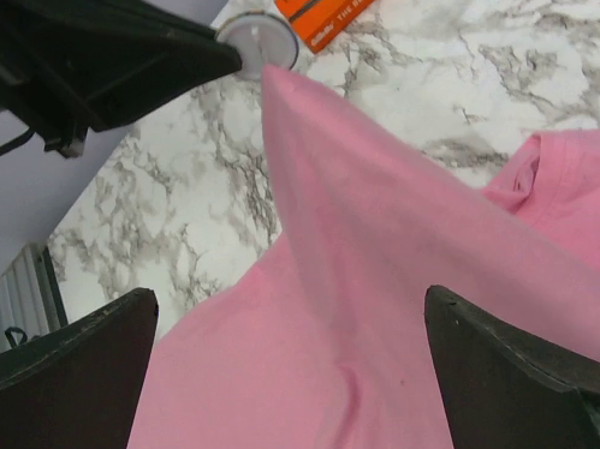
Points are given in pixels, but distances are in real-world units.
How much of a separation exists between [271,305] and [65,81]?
0.855 feet

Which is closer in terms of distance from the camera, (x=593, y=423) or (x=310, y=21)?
(x=593, y=423)

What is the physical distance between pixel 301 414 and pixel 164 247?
0.274 meters

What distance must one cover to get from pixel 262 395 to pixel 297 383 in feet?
0.120

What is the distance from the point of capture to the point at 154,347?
0.498 m

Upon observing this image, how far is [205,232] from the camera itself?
0.520 m

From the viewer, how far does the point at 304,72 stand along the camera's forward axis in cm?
52.1

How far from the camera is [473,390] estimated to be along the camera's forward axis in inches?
4.14

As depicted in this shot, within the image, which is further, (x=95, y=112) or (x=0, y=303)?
(x=0, y=303)

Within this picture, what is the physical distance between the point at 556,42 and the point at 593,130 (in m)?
0.086

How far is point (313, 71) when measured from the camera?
51.3cm

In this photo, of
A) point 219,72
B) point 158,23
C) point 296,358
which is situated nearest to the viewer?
point 158,23

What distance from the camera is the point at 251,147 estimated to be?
52.6cm

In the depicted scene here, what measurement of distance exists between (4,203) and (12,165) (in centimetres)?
6.7

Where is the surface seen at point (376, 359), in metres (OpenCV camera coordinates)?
(0.057, 0.100, 0.345)

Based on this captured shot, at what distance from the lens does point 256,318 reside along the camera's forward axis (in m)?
0.432

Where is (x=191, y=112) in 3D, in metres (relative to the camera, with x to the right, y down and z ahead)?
(-0.142, -0.147, 0.625)

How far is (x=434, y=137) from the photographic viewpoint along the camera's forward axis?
392mm

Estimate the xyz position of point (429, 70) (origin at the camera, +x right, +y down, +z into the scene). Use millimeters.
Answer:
(116, -137, 421)

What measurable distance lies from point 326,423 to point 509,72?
31.0cm

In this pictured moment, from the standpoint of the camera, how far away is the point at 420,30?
0.445 m

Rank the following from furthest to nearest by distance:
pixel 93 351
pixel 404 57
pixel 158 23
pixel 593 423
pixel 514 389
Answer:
pixel 404 57
pixel 158 23
pixel 93 351
pixel 514 389
pixel 593 423

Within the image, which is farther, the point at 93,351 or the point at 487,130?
the point at 487,130
